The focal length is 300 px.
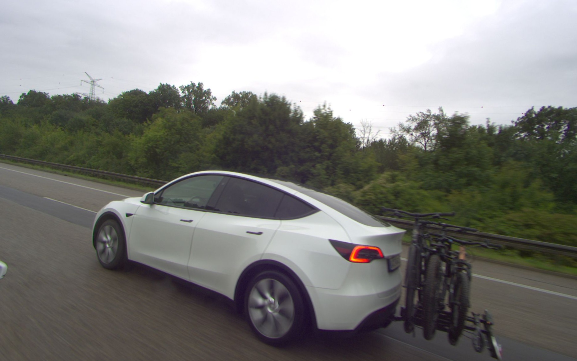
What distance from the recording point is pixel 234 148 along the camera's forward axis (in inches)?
835

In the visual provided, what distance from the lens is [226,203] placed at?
3.48 meters

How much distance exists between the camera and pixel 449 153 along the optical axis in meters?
19.5

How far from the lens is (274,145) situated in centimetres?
1933

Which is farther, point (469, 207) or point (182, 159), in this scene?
point (182, 159)

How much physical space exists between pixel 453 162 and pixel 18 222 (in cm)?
1974

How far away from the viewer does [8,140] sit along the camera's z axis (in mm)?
43046

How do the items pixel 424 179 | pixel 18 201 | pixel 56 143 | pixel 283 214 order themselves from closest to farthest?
pixel 283 214
pixel 18 201
pixel 424 179
pixel 56 143

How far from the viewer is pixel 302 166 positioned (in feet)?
64.9

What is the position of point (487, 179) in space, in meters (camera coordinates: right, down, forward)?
(11.83, -0.05, 17.89)

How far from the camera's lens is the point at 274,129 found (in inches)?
778

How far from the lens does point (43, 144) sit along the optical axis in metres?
36.9

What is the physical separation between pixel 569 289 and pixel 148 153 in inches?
1012

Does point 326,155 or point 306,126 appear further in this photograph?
point 306,126

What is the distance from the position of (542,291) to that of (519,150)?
30.6 metres

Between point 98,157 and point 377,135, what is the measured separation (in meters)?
44.2

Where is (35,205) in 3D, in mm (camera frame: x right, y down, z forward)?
(-7281, 708, 8831)

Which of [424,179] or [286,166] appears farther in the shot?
[286,166]

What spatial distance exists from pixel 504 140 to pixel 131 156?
36.6 meters

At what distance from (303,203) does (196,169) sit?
21.7 metres

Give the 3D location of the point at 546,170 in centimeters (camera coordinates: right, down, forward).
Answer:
(2941, -106, 3437)

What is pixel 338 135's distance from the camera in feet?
67.9

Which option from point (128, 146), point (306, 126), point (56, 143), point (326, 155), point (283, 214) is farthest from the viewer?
point (56, 143)
